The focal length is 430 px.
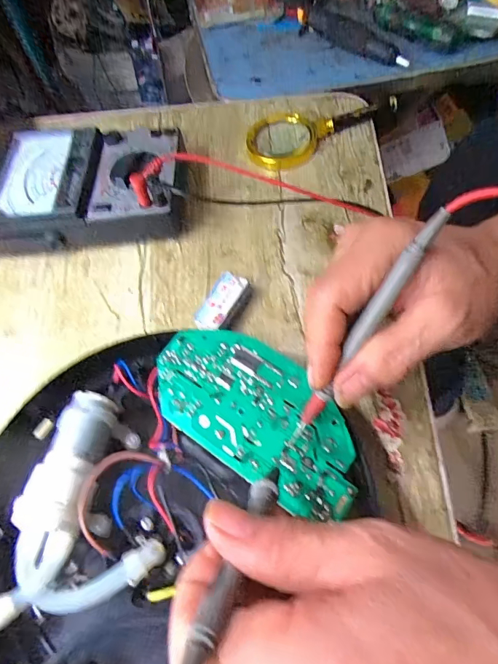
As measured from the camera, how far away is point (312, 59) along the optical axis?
0.506 meters

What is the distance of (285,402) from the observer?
0.262 metres

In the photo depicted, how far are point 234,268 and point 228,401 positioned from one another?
13.3 cm

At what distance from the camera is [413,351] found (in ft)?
0.679

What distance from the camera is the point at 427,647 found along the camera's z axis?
114 mm

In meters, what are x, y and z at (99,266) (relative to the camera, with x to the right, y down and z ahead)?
(-0.132, -0.058, 0.377)

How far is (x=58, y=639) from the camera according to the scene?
21.7 centimetres

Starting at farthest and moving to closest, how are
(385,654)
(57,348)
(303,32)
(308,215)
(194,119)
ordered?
(303,32) > (194,119) > (308,215) > (57,348) > (385,654)

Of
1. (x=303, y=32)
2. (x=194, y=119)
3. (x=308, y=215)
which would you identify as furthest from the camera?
(x=303, y=32)

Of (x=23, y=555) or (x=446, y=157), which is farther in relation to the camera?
(x=446, y=157)

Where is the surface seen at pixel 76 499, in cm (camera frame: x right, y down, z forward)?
(-9.1, 8.9, 22.6)

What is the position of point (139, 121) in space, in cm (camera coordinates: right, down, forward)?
(-12.1, -23.3, 47.3)

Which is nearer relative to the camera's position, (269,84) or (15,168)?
(15,168)

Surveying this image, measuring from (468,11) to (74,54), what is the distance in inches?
25.13

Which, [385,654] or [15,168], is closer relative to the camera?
[385,654]

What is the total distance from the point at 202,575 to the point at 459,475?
0.715m

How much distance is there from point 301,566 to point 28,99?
2.425ft

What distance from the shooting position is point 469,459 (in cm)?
74.8

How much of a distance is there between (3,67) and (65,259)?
16.53 inches

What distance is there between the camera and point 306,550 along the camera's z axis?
149 millimetres

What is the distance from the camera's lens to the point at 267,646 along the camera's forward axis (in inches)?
4.82

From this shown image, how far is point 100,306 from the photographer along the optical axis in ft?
1.169

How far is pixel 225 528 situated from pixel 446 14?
665mm
